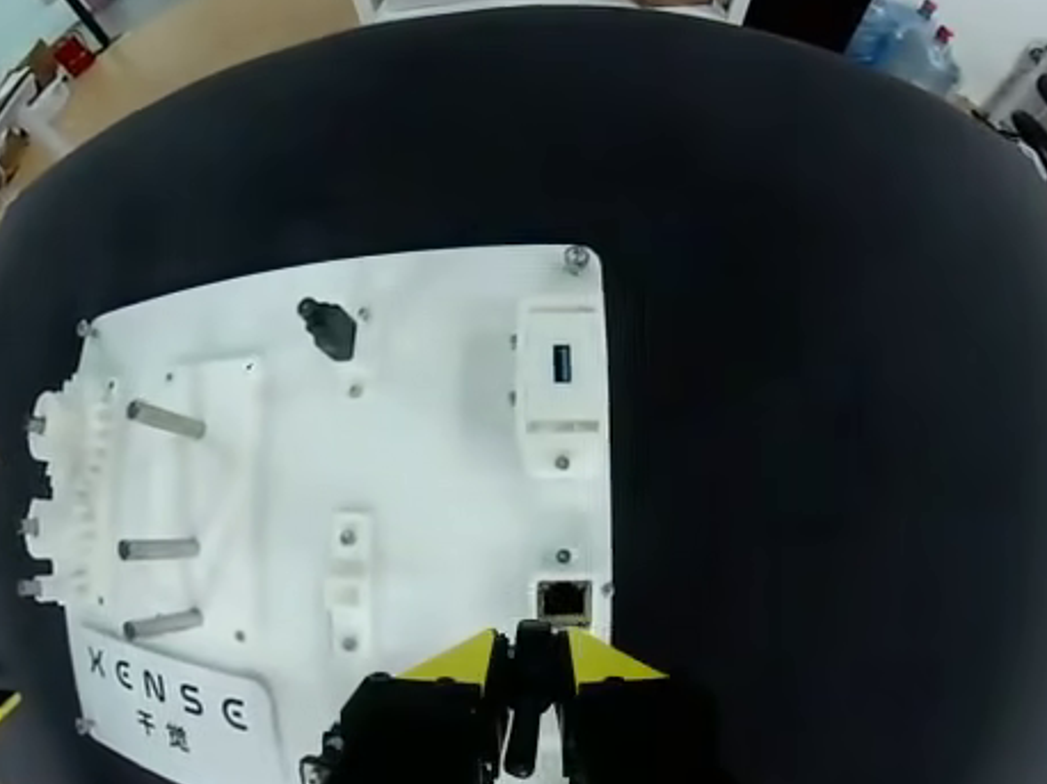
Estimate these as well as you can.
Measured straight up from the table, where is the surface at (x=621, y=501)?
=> Its height is 0.0 cm.
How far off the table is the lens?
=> It's 17.4 cm up.
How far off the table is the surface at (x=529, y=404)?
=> Its height is 2.5 cm.
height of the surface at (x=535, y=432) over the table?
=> It's 2.5 cm up.
